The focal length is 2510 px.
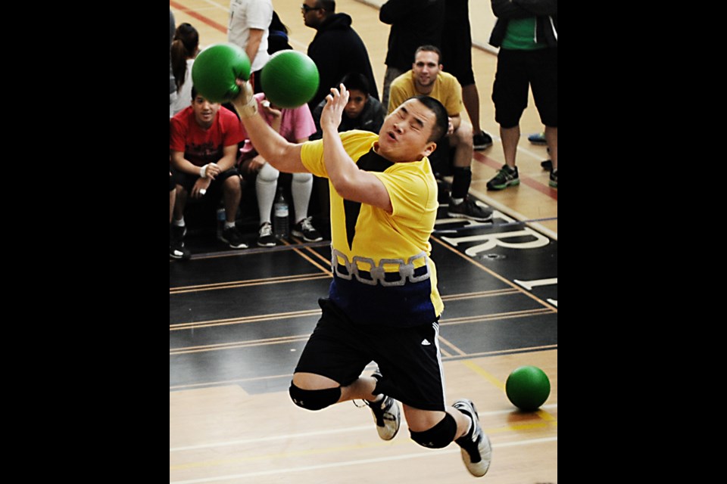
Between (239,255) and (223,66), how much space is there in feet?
33.0

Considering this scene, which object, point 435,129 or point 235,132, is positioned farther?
point 235,132

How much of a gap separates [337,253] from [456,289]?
815cm

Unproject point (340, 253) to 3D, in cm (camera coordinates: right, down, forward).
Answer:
(-9, 5, 999)

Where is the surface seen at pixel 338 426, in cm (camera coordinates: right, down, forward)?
(-14, 105, 1427)

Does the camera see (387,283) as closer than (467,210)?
Yes

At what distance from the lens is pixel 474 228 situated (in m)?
20.4

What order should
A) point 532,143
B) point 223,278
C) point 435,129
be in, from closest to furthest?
point 435,129, point 223,278, point 532,143

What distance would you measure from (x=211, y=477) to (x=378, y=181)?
3.88m

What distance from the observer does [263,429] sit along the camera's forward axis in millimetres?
14141

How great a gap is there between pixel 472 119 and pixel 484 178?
4.77ft

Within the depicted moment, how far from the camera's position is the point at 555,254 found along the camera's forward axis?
63.8 ft

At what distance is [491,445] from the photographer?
12.3 meters

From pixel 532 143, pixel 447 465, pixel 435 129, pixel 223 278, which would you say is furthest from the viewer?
pixel 532 143

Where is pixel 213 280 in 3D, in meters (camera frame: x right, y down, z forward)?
(-1.10, 0.28, 18.45)

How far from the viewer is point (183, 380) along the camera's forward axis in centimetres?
1544

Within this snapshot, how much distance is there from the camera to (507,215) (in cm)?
2103

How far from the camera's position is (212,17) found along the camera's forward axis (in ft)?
114

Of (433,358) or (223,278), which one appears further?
(223,278)

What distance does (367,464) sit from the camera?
13234mm

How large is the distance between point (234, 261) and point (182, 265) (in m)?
0.42

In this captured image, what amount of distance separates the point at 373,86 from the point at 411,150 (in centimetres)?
1015

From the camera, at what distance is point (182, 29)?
19.2 meters
